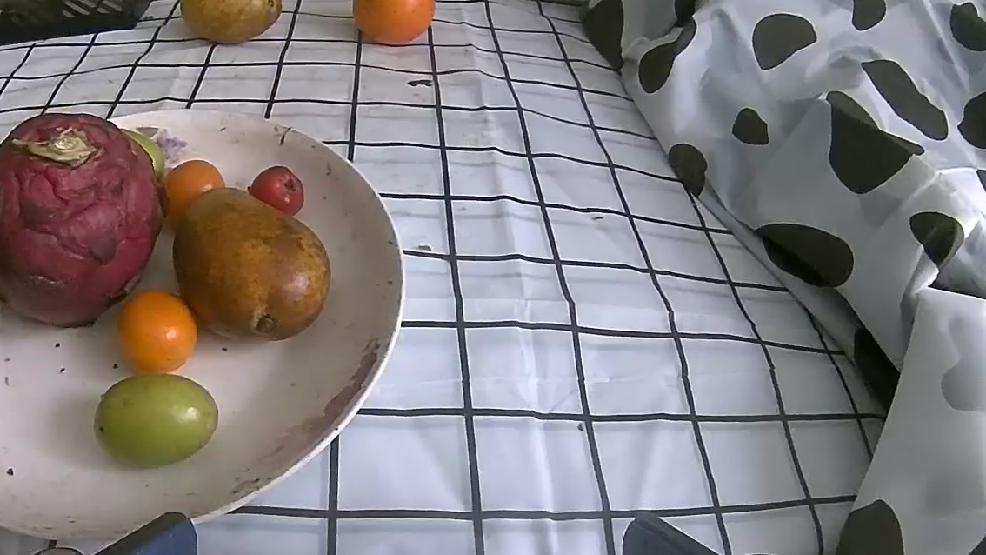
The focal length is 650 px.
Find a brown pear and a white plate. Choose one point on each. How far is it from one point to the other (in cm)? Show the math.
Brown pear: pixel (251, 266), depth ≈ 20.8 cm
White plate: pixel (12, 444), depth ≈ 19.6 cm
Difference across the image ≈ 10.6 cm
Depth difference = 20.8 − 19.6 = 1.2 cm
Straight-line distance = √(difference across the image² + depth difference²) = √(10.6² + 1.2²) = 10.7 cm
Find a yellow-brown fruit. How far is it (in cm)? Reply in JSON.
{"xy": [231, 3], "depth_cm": 34.1}
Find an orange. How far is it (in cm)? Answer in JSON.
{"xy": [392, 7], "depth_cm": 36.0}
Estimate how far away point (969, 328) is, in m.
0.199
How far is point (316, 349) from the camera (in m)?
0.230
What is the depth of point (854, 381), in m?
0.265
